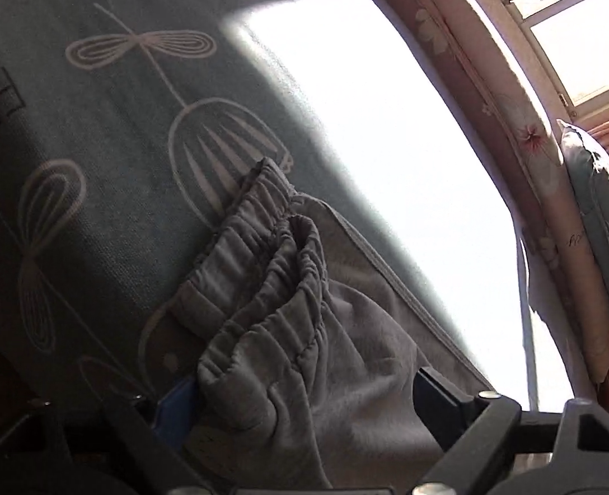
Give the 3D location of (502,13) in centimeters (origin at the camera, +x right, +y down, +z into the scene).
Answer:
(117.2, -143.0, 202.3)

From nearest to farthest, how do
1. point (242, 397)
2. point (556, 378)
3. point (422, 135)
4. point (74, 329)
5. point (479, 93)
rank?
point (242, 397) → point (74, 329) → point (422, 135) → point (556, 378) → point (479, 93)

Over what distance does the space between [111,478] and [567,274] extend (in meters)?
1.33

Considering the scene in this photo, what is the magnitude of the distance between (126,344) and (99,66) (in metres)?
0.14

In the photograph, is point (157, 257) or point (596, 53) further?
point (596, 53)

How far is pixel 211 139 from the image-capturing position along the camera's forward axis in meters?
0.23

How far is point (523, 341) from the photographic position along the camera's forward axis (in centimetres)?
57.4

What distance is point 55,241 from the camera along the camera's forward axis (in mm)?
149

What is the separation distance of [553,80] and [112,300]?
2.77 m

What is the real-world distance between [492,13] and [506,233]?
2.03m

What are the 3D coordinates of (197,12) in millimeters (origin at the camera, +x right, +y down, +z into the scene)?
(-79, -176, 270)

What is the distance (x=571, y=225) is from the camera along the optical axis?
1015mm

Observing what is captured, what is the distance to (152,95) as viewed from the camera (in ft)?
0.69

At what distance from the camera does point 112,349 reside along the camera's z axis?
0.16 meters

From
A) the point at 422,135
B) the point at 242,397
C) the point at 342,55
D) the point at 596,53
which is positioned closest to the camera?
the point at 242,397

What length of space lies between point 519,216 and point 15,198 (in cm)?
109.6

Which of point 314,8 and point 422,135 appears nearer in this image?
point 314,8

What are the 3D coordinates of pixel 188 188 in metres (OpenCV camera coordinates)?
(-0.059, -0.030, 0.206)

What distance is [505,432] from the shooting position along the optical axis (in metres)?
0.07

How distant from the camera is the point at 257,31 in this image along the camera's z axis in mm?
322

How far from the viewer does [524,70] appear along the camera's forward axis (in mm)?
2141

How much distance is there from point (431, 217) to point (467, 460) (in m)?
0.39

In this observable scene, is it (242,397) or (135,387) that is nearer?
(242,397)
